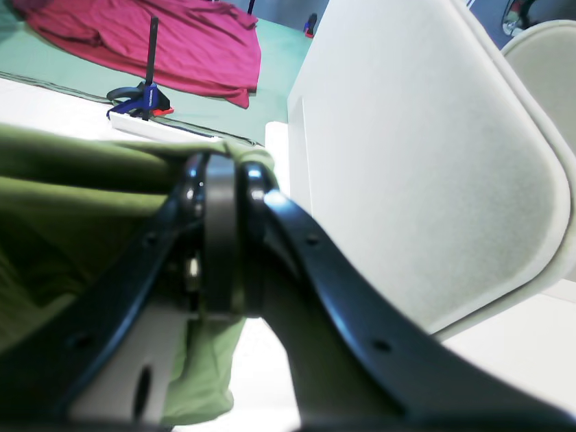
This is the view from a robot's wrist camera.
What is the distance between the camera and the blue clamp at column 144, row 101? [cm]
82.2cm

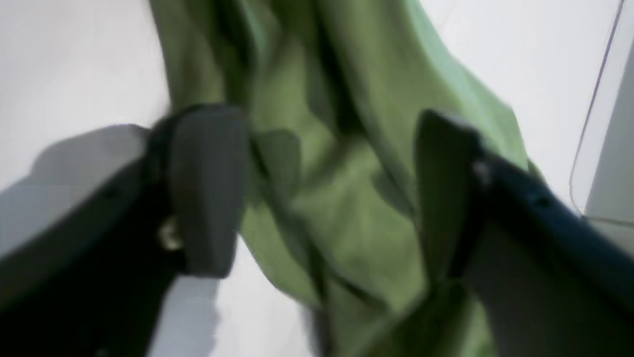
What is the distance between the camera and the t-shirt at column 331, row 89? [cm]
18.6cm

